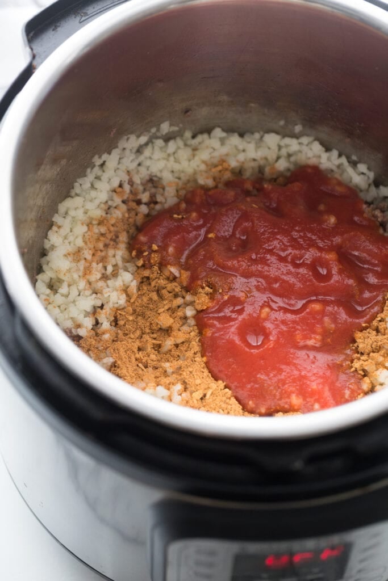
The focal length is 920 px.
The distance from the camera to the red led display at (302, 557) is 44.2 centimeters.
